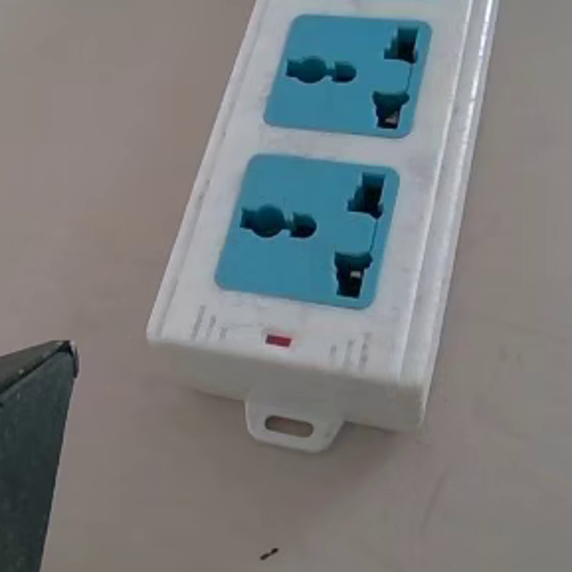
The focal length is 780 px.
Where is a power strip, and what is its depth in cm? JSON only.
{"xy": [299, 307], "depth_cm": 15.6}
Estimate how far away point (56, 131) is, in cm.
23.5
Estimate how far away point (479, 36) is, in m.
0.178
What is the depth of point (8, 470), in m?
0.080
